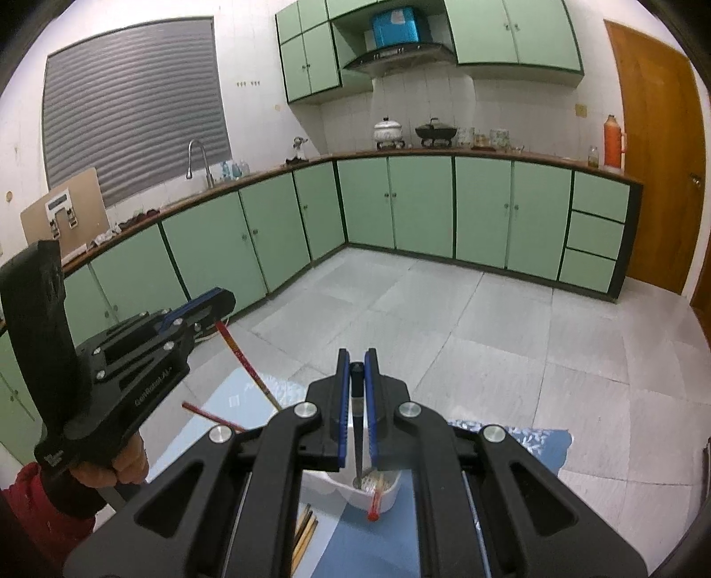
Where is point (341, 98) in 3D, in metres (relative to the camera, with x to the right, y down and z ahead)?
(-0.148, -1.804, 2.084)

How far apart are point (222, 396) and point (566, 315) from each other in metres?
1.593

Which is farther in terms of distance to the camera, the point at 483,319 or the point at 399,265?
the point at 399,265

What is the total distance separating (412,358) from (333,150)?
2215 millimetres

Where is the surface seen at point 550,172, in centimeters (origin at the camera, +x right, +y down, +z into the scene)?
(104.4, -63.7, 109.0)

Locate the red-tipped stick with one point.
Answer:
[376, 503]

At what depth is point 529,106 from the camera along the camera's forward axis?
4.231 ft

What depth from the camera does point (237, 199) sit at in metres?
1.373

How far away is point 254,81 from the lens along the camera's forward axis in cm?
166.0

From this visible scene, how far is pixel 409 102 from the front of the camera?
1805 mm

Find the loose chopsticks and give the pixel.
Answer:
(305, 531)

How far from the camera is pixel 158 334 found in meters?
0.140

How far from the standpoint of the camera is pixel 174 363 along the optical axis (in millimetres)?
113

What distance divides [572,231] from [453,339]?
953 millimetres

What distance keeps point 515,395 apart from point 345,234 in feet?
5.881

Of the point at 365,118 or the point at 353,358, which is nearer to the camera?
the point at 353,358

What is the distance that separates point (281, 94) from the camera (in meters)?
1.915

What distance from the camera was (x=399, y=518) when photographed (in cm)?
24.7

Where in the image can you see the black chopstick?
(357, 427)

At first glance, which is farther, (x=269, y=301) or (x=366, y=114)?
(x=366, y=114)
